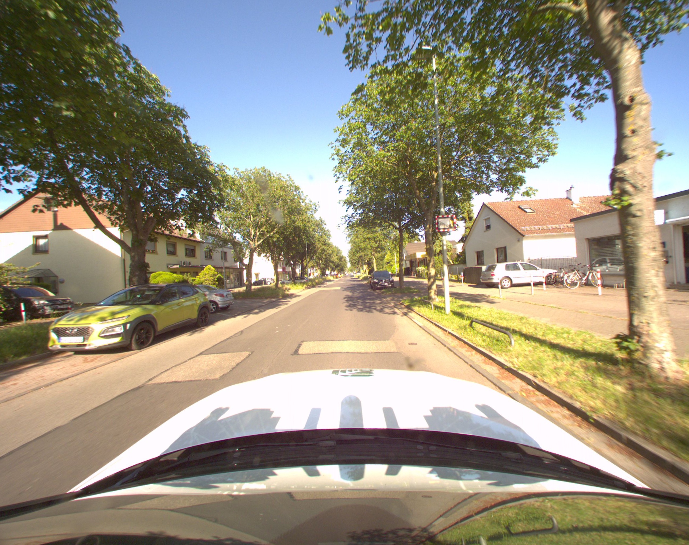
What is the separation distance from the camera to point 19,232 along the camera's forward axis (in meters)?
19.1

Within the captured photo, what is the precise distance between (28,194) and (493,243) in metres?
25.2

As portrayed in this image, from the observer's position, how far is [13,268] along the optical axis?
1163 centimetres

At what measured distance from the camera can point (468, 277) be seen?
19836 millimetres

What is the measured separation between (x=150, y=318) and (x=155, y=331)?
1.23 ft

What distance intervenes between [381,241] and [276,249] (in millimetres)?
15331

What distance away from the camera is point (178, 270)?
2648 cm

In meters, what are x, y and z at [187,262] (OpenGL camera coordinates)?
(-17.06, 0.84, -27.22)

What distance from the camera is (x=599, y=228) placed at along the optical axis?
12213 millimetres

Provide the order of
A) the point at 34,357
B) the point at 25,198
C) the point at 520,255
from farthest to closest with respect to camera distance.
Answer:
the point at 520,255 > the point at 25,198 > the point at 34,357

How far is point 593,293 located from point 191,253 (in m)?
34.3

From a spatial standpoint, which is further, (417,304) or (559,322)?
(417,304)

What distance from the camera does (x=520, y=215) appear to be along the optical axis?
19128 millimetres

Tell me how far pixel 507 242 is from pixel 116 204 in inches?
935

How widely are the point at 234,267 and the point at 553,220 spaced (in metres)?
36.4

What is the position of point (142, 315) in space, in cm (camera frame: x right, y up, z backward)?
(-517, -109, -644)

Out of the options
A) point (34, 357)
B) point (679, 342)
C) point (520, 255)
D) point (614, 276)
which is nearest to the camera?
point (679, 342)

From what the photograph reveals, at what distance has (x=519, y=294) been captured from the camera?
445 inches

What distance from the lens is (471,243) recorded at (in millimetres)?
24854

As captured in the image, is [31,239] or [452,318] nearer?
[452,318]

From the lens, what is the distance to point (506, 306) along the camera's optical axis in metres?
8.70

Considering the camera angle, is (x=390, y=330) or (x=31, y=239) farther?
(x=31, y=239)

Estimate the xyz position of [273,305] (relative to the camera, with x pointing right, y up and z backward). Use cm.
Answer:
(-411, -184, -1394)
